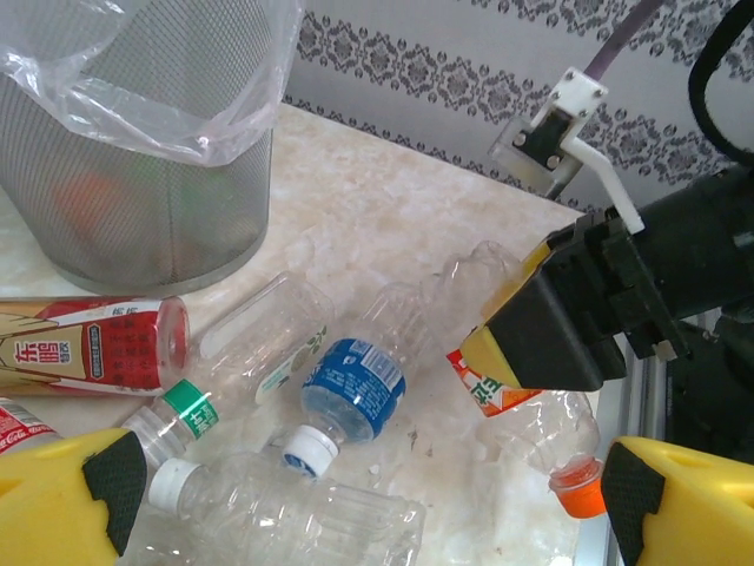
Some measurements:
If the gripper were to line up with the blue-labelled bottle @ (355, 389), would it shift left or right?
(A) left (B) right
(A)

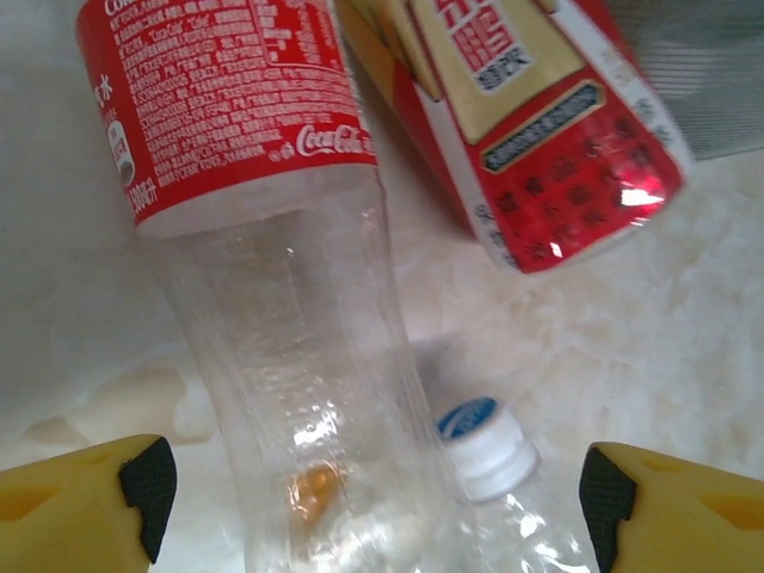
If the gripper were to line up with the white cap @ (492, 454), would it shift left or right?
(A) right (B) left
(A)

